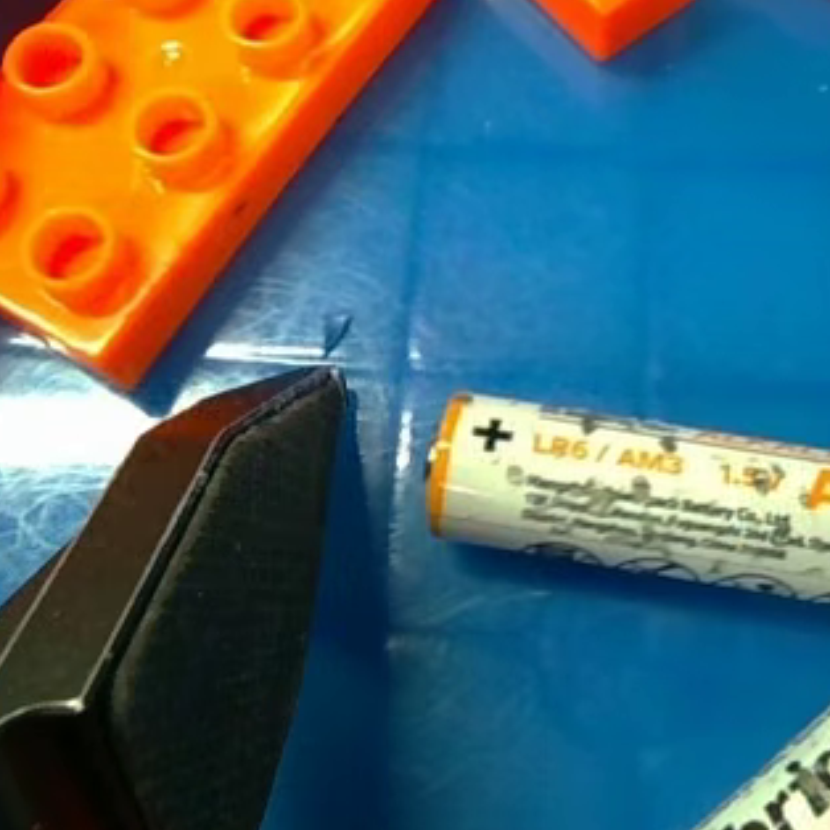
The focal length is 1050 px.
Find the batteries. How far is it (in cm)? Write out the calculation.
Position in the image: (704, 508)
Edge pixels: (692, 579), (714, 435)
Span in pixels = sqrt((714 - 692)^2 + (579 - 435)^2) = 146 px
Real span ≈ 1.3 cm
Distance from the camera = focal length * real span / span in pixels = 1050 * 1.3 / 146 = 9.3 cm
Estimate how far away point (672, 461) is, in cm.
9.5
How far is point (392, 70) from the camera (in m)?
0.125
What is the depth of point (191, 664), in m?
0.067
